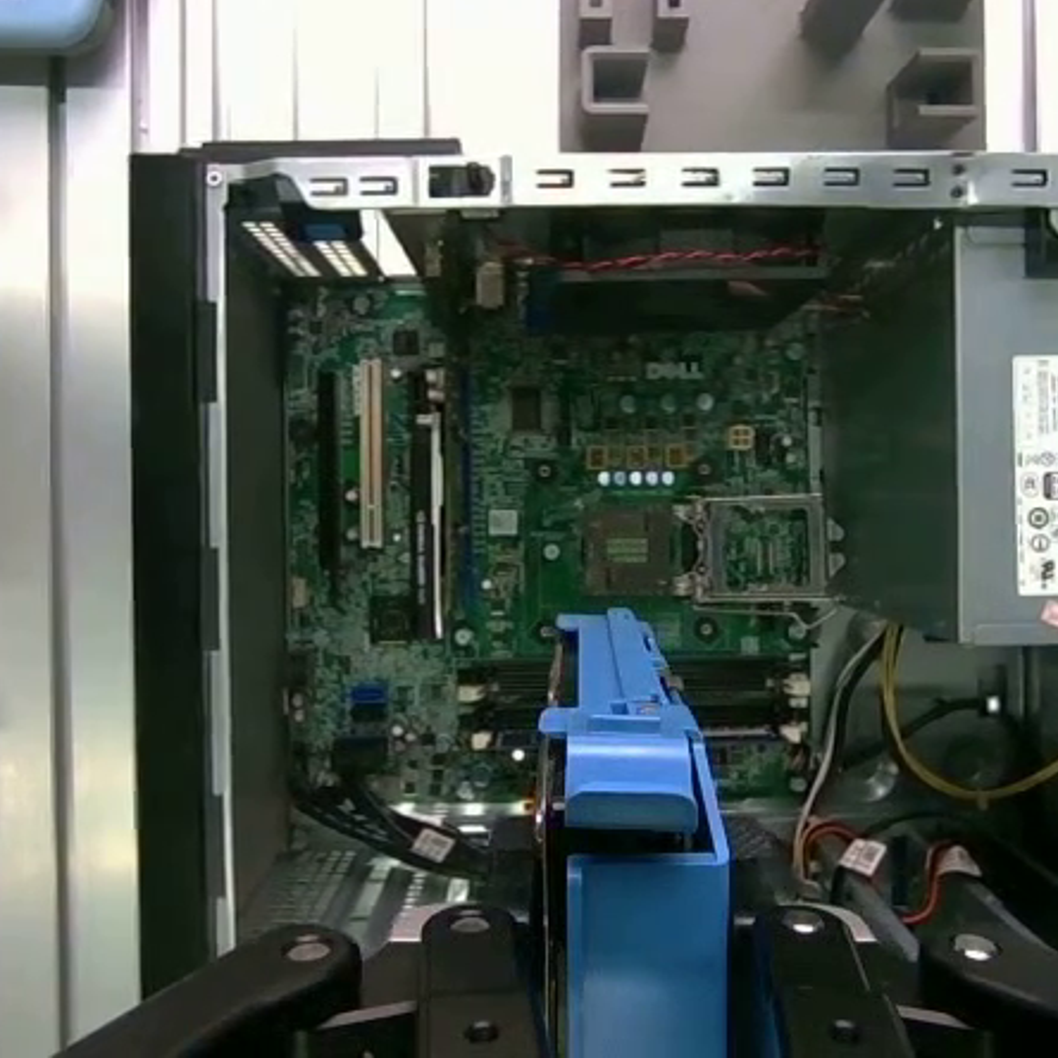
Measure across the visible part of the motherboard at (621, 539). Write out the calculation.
Physical size ≈ 24.7 cm
Endpoints: (290, 543), (826, 537)
Size in the image = sqrt((826 - 290)^2 + (543 - 537)^2) = 536 px
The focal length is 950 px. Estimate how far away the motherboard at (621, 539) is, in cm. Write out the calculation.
Depth = focal length * physical size / size in the image = 950 * 24.7 / 536 = 43.8 cm
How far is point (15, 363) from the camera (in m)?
0.459
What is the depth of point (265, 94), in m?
0.460
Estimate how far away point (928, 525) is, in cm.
32.9
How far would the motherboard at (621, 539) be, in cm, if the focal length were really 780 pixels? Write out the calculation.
Depth = focal length * physical size / size in the image = 780 * 24.7 / 536 = 35.9 cm
